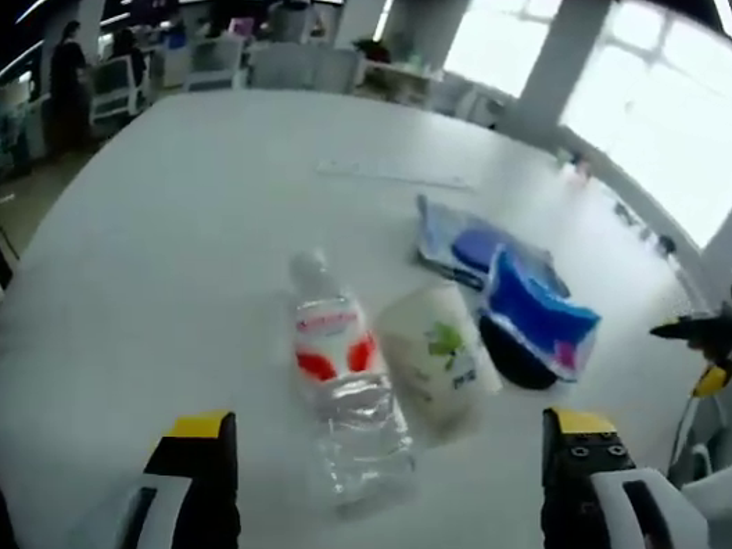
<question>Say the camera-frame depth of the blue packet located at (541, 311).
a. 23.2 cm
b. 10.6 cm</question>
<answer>a. 23.2 cm</answer>
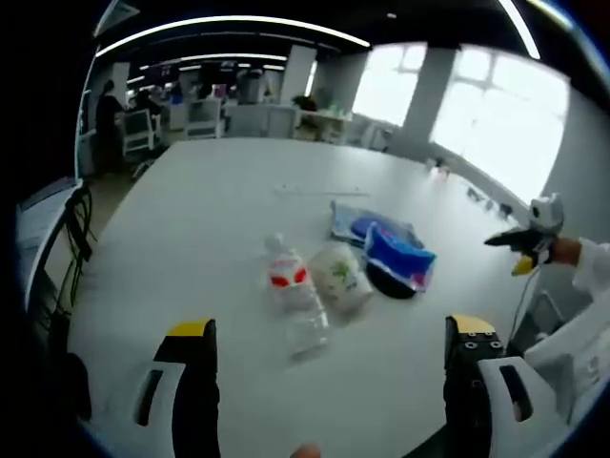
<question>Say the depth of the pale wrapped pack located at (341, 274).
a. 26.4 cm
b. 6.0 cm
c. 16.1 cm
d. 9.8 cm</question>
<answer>a. 26.4 cm</answer>
